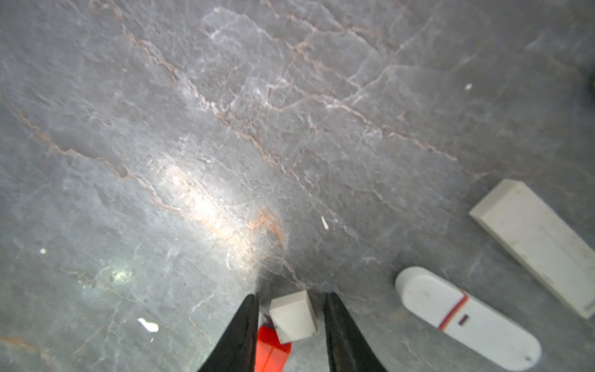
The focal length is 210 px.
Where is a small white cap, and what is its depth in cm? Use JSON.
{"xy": [291, 317], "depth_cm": 9.2}
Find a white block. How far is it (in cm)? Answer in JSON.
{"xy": [534, 245], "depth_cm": 7.6}
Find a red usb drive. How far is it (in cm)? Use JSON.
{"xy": [272, 350], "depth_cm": 9.6}
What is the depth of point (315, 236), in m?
0.092
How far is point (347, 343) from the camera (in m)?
0.065
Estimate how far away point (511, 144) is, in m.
0.078
